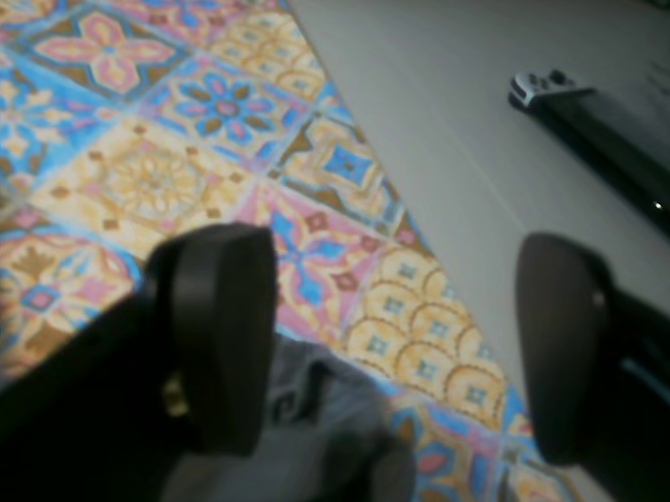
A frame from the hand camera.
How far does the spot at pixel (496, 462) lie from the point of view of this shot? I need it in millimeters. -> Looking through the camera, the spot at pixel (496, 462) is about 237 mm away.
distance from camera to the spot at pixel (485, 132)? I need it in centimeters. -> From the viewpoint of this photo, the spot at pixel (485, 132) is 39.9 cm away.
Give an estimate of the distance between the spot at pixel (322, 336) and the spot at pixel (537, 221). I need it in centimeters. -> Measured point to point, the spot at pixel (322, 336) and the spot at pixel (537, 221) are 17.4 cm apart.
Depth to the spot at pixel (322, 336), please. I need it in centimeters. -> Relative to the camera, the spot at pixel (322, 336) sits at a depth of 26.2 cm.
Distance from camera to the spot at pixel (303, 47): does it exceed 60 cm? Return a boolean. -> False
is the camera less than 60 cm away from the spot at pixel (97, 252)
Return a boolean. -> True
